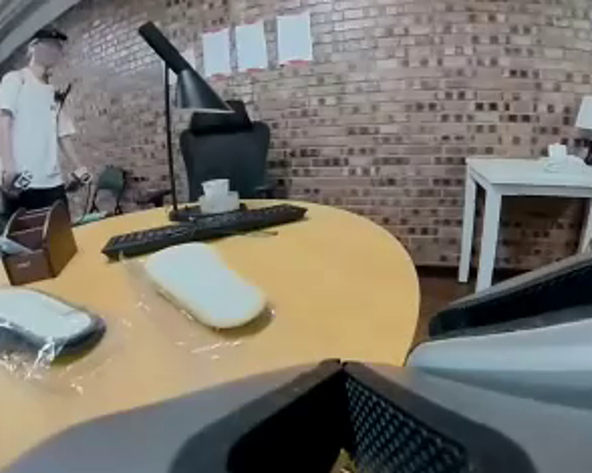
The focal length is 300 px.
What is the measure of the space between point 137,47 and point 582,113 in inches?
118.69

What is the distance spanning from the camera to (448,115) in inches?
57.57

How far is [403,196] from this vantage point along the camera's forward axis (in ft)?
5.62

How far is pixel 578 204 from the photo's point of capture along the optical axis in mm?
1328

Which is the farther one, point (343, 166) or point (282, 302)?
point (343, 166)

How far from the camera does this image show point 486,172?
3.814ft

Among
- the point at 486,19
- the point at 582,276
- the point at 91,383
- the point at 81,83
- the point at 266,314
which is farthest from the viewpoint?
the point at 81,83

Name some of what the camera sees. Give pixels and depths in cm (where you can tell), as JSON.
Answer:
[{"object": "clear plastic bag", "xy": [33, 325]}, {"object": "white slipper", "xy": [204, 288], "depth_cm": 38.0}]

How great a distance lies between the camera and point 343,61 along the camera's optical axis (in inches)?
61.49

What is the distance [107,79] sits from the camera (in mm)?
2234

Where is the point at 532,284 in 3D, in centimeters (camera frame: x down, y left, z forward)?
(2.1, -9.5, 10.1)

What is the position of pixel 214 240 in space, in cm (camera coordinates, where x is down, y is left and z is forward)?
(0.9, 17.1, 63.5)

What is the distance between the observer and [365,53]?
1.50 metres

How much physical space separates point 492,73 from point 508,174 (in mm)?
668

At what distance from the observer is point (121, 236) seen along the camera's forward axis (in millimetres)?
645

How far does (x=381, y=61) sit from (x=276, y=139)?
79.7cm

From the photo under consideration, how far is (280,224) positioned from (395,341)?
17.84 inches

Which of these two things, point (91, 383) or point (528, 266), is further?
point (528, 266)
